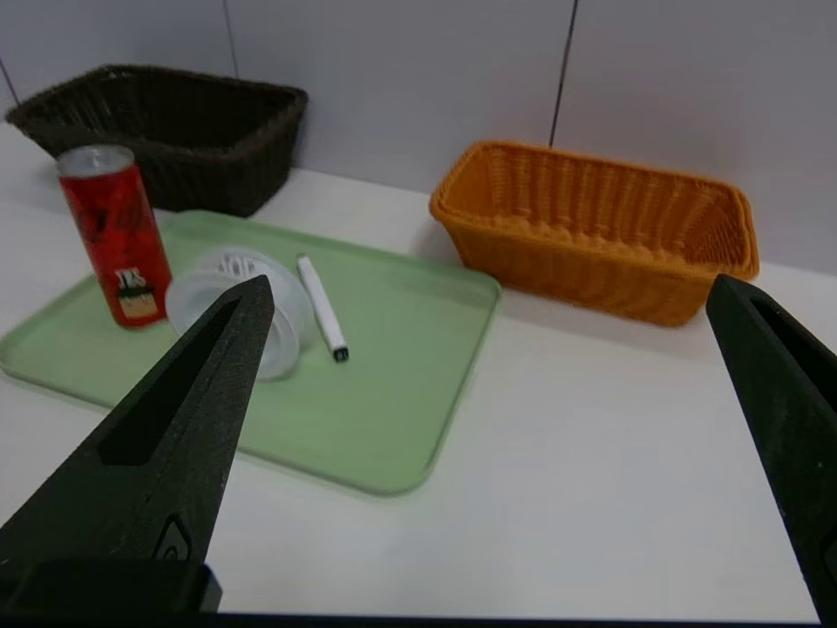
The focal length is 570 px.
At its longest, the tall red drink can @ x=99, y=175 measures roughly 0.149 m.
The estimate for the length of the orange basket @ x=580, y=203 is 0.289 m.
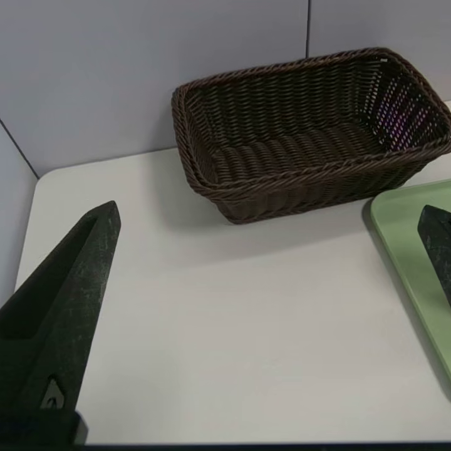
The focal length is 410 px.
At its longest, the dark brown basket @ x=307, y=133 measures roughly 0.298 m.
